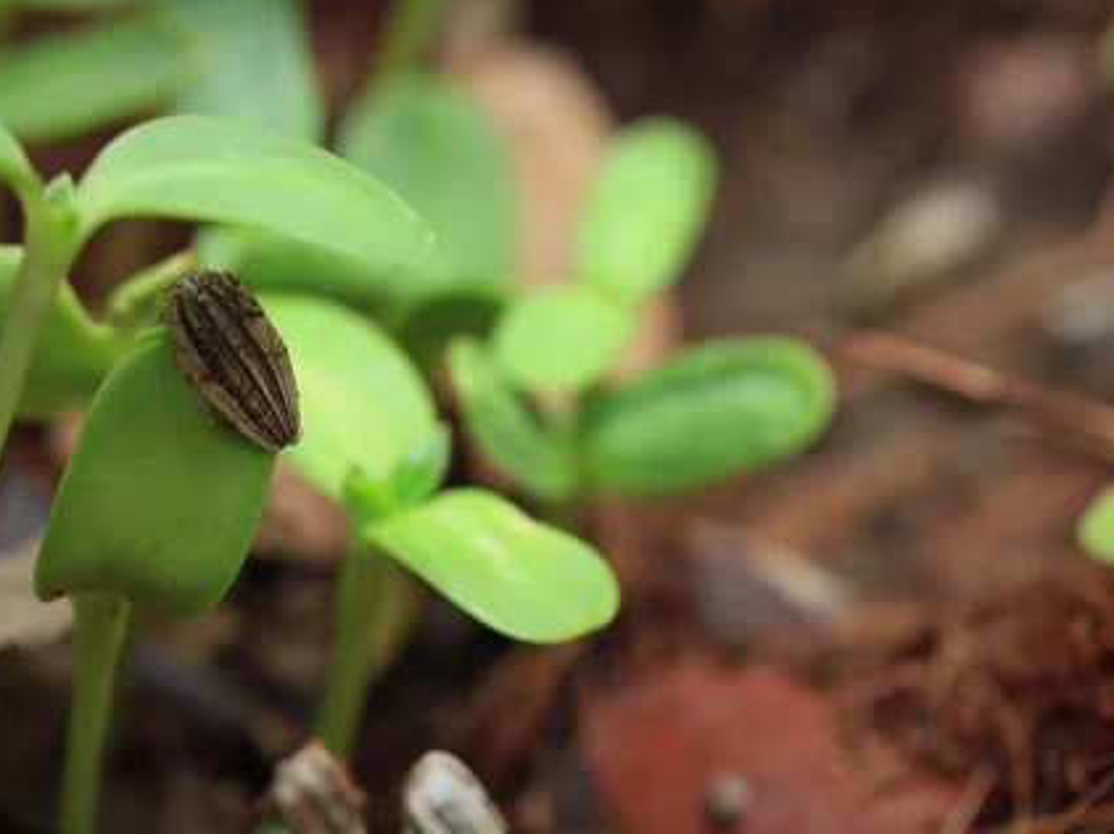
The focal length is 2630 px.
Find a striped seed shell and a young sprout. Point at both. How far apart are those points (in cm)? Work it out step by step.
Striped seed shell: pixel (233, 357), depth ≈ 14.5 cm
Young sprout: pixel (410, 513), depth ≈ 16.1 cm
Gap in the image plane ≈ 1.3 cm
Depth gap = 16.1 - 14.5 = 1.6 cm
Total distance = √(gap in the image plane² + depth gap²) = √(1.3² + 1.6²) = 2.1 cm
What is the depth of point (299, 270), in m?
0.187
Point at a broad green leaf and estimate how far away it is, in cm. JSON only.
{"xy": [246, 188], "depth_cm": 15.0}
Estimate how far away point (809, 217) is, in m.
0.276
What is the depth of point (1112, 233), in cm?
26.3
